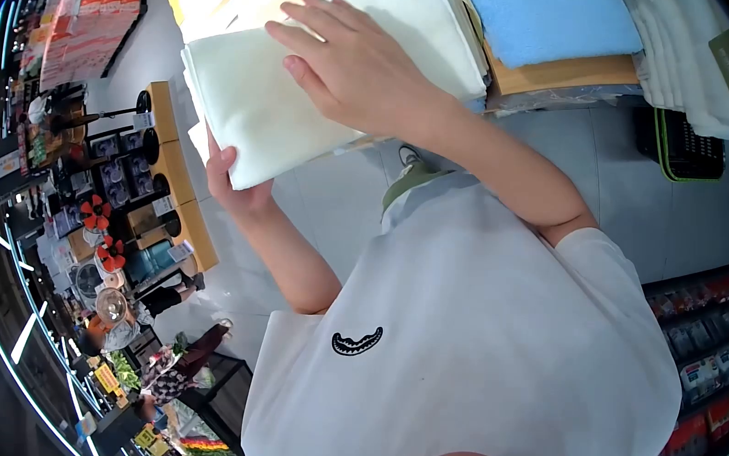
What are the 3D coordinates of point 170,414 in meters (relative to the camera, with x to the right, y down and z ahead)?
(-3.026, 2.825, 2.865)

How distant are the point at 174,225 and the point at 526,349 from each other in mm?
2859

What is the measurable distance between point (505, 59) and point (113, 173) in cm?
292.1

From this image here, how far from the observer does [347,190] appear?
67.35 inches

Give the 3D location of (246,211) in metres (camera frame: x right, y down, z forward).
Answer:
(-0.150, -0.022, 0.339)

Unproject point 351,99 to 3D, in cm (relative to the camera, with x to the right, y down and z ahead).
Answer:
(-1.0, -10.3, 20.9)

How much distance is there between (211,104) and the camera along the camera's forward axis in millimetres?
228

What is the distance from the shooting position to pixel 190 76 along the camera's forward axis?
0.21 m

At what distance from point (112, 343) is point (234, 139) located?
2612mm

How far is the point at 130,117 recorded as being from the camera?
1739 millimetres

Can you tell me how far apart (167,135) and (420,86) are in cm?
263.8

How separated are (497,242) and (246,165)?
11.35 inches

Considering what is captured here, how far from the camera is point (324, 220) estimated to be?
1.84 meters

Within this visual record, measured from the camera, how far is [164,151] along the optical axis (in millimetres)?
2043

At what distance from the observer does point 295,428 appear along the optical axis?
206 mm

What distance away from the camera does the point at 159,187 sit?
2221mm

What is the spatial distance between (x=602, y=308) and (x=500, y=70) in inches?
9.82

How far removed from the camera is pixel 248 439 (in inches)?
8.46
